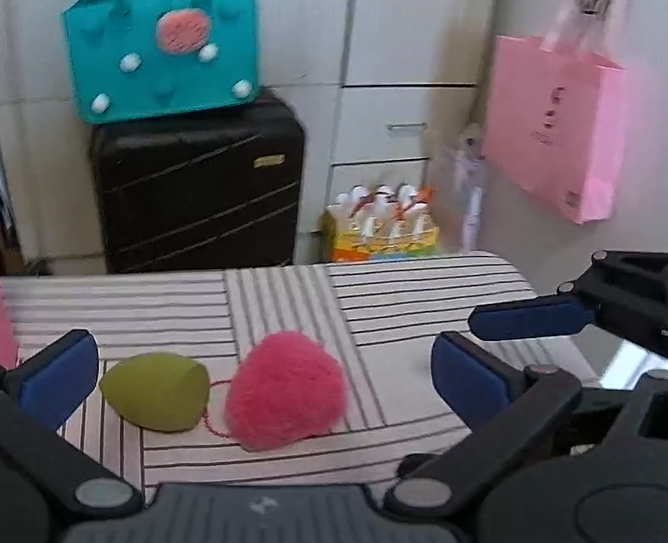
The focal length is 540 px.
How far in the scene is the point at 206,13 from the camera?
0.714m

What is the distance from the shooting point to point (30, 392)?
95 mm

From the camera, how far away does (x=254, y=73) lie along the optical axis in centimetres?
81.0

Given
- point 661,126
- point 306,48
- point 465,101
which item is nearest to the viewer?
point 661,126

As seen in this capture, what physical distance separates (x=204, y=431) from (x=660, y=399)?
0.735ft

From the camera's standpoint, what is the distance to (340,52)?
1.017 m

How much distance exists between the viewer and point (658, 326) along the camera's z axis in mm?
185

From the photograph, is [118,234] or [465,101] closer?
[118,234]

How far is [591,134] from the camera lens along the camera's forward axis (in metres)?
0.765

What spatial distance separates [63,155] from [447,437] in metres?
0.939

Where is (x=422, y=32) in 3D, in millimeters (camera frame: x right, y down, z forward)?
(196, -490, 1045)

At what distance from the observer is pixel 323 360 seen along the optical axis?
0.880 ft

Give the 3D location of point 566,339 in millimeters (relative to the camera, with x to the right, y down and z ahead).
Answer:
(165, 51, 357)

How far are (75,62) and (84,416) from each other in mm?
626

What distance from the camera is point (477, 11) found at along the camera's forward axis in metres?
1.051

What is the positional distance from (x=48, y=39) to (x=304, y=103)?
52.0cm

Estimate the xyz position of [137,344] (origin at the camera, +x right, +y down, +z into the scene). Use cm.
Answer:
(-11.2, 4.4, 29.7)

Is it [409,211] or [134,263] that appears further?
[409,211]

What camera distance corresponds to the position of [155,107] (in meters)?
0.783

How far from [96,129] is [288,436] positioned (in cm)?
70.4

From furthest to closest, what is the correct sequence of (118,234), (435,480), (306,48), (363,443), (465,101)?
(465,101), (306,48), (118,234), (363,443), (435,480)

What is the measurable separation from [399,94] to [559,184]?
432 millimetres
